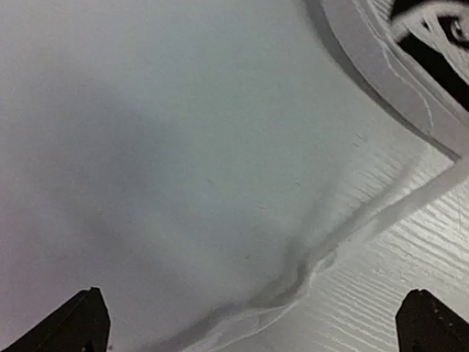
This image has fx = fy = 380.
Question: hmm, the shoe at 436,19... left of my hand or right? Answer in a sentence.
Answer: To grasp the shoe at 436,19, the jaws have to slide right.

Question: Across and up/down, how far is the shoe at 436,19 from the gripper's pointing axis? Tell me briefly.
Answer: Move 75 mm right and 66 mm up.

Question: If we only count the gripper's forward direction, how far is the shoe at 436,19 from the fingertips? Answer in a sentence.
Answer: Along the gripper's pointing direction, the shoe at 436,19 lies ahead of the fingertips by 85 mm.

